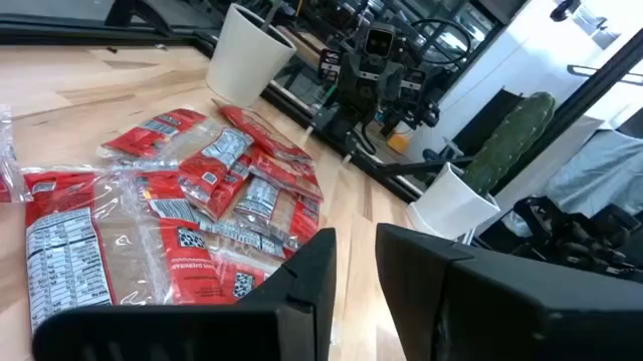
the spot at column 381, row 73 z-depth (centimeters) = 57.1
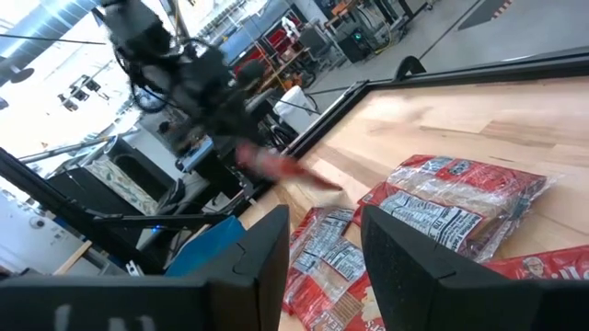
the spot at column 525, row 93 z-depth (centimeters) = 38.8
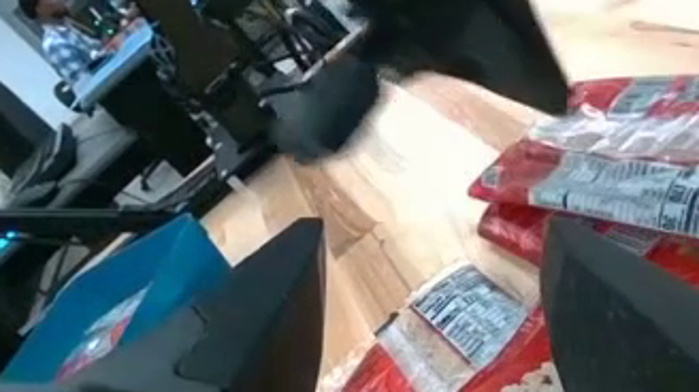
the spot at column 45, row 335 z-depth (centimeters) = 65.7
